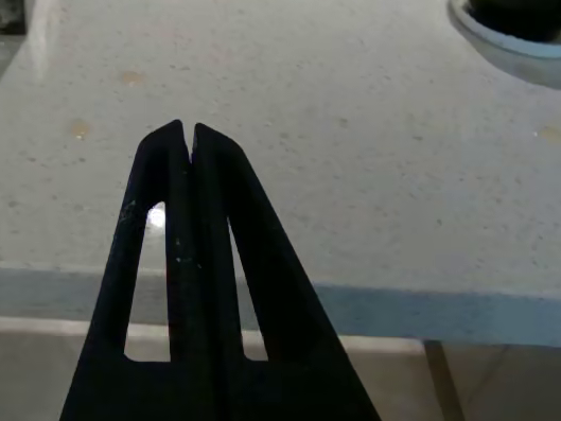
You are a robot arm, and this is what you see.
sensor-to-surface at column 105, row 146 distance (millimeters): 340
the surface at column 377, row 14 farther than the surface at column 521, row 222 by (millimeters): 121
how much farther the surface at column 386, row 134 is than the surface at column 370, row 317 (millimeters): 68
the surface at column 53, row 57 camera distance (millimeters): 383
the surface at column 369, row 191 distance from viewpoint (millimeters): 358
